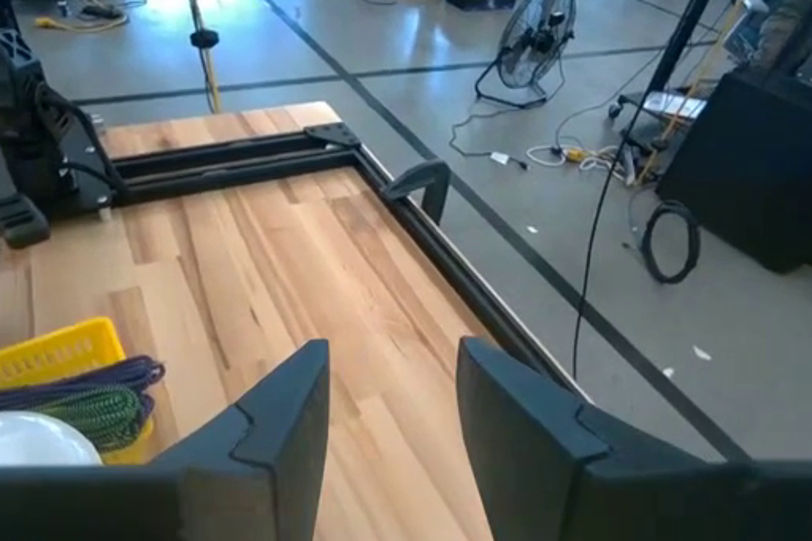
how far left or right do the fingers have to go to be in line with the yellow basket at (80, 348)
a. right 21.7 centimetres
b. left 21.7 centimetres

b. left 21.7 centimetres

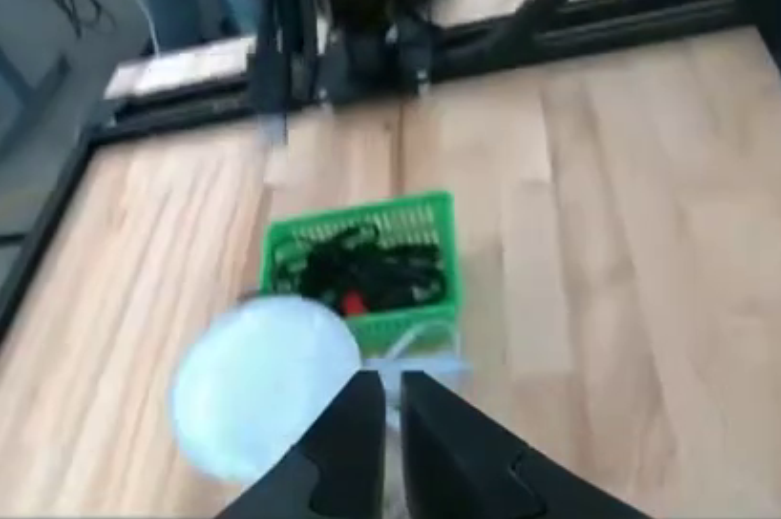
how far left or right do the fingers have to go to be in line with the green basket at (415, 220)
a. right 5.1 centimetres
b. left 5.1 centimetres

a. right 5.1 centimetres

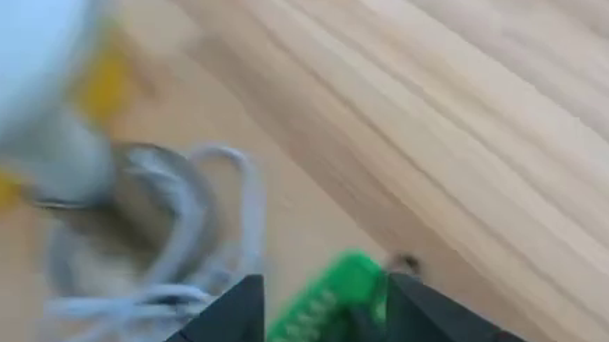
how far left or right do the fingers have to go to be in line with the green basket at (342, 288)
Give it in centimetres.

right 1.2 centimetres

